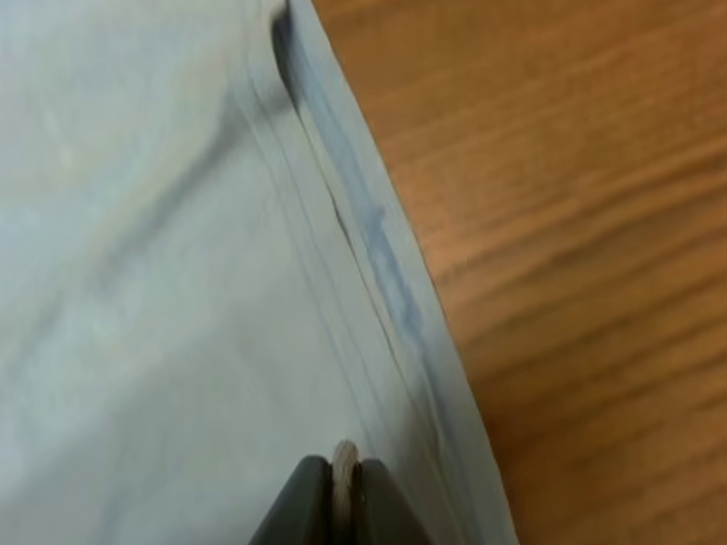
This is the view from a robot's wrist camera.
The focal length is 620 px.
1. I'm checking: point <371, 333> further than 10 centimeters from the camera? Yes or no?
Yes
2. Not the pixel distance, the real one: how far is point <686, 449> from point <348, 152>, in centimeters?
12.7 centimeters
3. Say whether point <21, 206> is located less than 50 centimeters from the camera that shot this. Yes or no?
Yes
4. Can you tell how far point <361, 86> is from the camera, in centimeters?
19.3 centimeters
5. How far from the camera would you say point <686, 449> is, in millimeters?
168 millimeters
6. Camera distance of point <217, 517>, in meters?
0.182 meters
